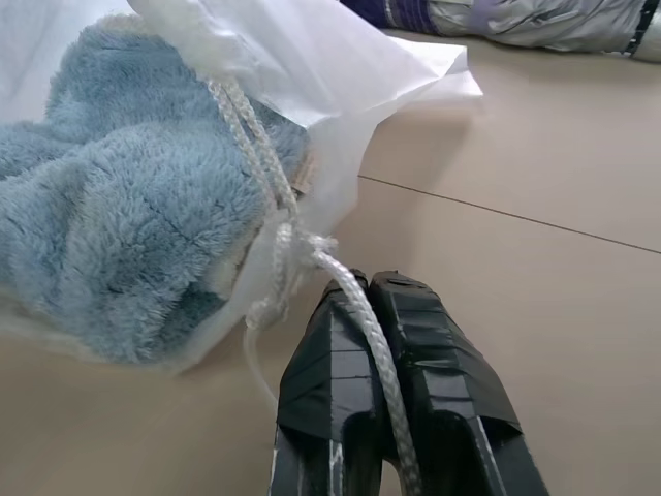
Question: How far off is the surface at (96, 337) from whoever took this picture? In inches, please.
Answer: 4.0

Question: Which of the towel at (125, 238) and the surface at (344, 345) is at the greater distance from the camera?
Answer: towel at (125, 238)

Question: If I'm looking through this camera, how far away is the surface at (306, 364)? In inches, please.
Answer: 2.5

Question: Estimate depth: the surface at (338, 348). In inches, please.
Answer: 2.5

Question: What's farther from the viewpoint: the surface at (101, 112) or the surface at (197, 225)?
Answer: surface at (101, 112)

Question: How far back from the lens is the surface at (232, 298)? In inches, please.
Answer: 4.2

